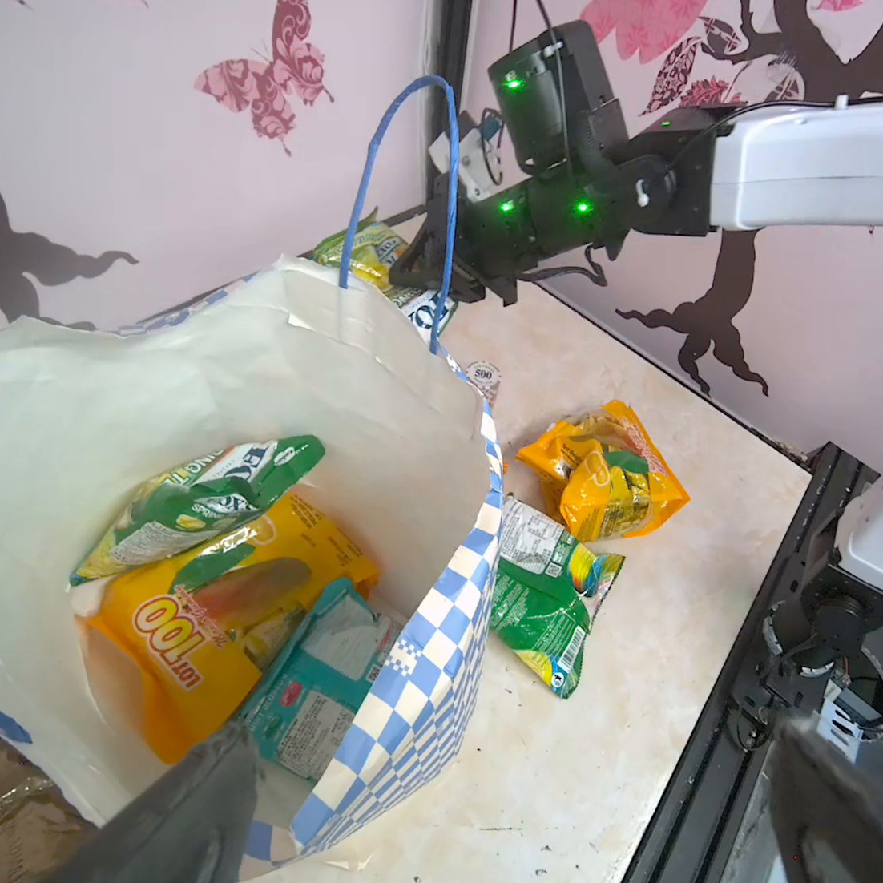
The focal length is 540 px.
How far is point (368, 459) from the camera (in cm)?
42.4
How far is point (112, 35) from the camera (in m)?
0.505
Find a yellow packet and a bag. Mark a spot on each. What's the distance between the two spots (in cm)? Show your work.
Yellow packet: pixel (612, 485), depth ≈ 52.8 cm
Bag: pixel (14, 456), depth ≈ 29.8 cm
Difference in the image plane ≈ 38.0 cm
Depth difference = 52.8 - 29.8 = 23.0 cm
Distance = √(difference in the image plane² + depth difference²) = √(38.0² + 23.0²) = 44.4 cm
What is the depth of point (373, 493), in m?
0.444
